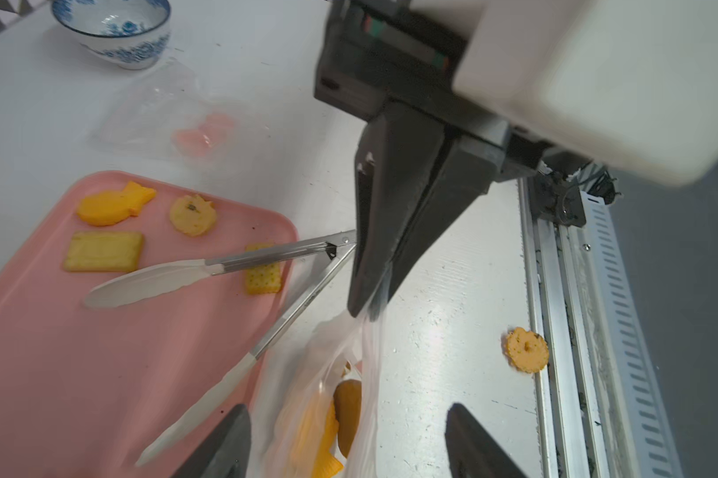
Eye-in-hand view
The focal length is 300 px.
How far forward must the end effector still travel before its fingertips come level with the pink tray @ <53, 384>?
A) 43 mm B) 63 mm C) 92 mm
C
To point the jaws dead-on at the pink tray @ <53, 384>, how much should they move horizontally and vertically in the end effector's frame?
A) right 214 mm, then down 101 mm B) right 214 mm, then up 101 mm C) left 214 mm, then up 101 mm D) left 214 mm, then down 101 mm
D
